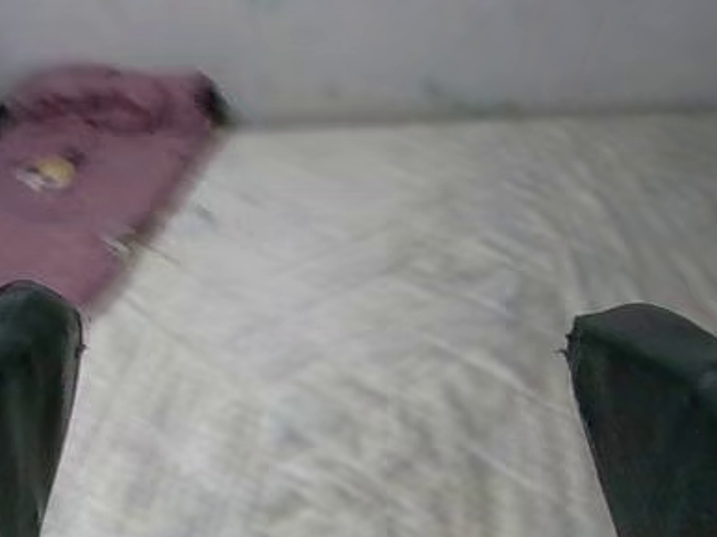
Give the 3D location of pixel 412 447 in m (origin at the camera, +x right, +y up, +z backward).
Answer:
(0.046, -0.159, -0.674)

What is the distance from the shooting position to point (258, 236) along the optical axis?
1059 millimetres

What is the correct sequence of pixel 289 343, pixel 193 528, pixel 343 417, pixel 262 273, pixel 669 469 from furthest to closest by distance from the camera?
1. pixel 262 273
2. pixel 289 343
3. pixel 343 417
4. pixel 193 528
5. pixel 669 469

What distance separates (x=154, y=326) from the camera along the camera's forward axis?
34.01 inches

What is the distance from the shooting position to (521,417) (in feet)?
2.299

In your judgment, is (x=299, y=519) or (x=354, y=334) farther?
(x=354, y=334)

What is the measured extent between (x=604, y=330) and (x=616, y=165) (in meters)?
1.169

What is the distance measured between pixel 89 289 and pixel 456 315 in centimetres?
44.9

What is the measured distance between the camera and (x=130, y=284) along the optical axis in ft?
3.135

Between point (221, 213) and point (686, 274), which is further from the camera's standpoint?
point (221, 213)

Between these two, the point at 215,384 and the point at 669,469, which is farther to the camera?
the point at 215,384

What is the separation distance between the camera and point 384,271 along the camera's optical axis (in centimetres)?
94.8

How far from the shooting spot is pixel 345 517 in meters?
0.606

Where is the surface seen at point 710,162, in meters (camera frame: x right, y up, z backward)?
(0.518, 0.157, -1.193)

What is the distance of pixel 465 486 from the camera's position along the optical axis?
2.066ft

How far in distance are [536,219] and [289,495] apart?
57.8 centimetres

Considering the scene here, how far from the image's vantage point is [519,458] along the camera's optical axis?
0.656m

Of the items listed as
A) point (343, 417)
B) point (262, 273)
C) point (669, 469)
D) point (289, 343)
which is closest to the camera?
point (669, 469)

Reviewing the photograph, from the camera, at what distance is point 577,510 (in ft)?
1.986

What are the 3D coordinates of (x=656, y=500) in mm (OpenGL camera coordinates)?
(33, -26, -87)

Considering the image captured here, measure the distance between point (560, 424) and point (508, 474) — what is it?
82mm

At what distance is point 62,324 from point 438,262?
2.900 feet

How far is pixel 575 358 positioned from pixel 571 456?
23.02 inches
